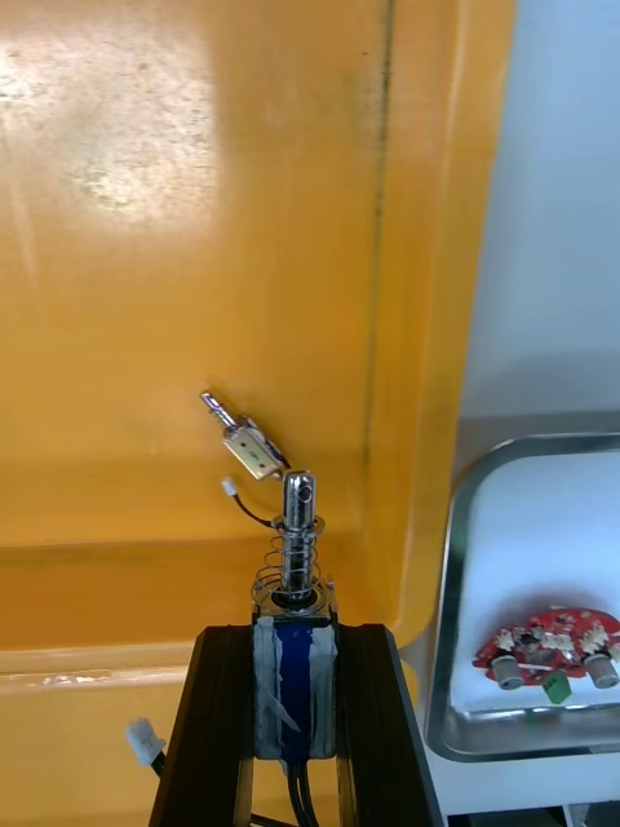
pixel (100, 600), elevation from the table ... 3.8 cm
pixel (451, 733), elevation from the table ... 2.0 cm
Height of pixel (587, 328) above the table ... 0.0 cm
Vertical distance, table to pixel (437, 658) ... 2.3 cm
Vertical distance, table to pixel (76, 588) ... 2.9 cm
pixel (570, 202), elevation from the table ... 0.0 cm
